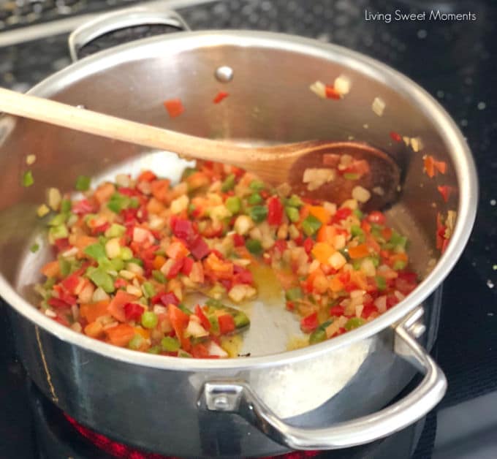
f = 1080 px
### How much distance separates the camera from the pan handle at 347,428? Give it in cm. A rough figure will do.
The depth is 48 centimeters.

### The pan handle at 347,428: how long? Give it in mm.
I'd say 111 millimeters.

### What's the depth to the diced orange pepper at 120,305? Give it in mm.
The diced orange pepper at 120,305 sits about 616 millimeters away.

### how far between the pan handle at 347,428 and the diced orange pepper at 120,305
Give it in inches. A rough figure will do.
I'd say 7 inches.

